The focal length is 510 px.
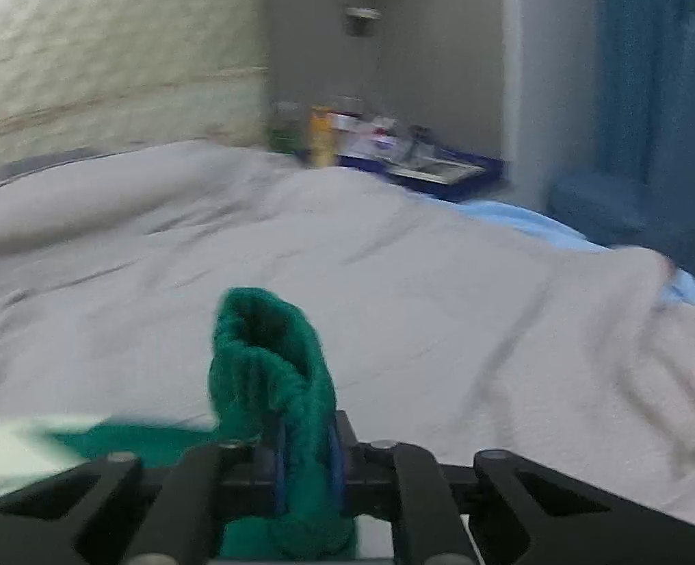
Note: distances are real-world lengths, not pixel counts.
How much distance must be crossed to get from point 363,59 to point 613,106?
0.85 m

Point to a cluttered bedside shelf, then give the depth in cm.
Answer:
(384,151), 124.0 cm

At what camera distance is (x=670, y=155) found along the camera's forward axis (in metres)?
0.94

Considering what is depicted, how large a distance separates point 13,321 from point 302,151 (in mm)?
924

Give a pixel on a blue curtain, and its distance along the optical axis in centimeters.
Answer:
(650, 103), 138.5 centimeters

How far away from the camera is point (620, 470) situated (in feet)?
0.74

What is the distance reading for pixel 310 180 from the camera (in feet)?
2.09

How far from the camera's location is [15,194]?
0.51 m

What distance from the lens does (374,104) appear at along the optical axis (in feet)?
4.42

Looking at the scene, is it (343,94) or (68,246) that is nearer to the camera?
(68,246)

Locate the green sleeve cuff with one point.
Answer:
(271, 356)

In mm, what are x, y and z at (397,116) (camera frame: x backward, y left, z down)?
(-1324, -141, -452)

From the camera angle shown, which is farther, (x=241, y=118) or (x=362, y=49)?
(x=362, y=49)

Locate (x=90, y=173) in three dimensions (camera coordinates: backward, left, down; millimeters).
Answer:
(-574, 323, -142)

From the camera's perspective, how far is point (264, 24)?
102.8 cm

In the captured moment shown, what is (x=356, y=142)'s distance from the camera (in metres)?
1.27

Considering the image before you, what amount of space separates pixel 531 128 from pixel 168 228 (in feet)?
3.14

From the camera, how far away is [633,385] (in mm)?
278

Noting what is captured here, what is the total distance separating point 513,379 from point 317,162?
3.106 feet
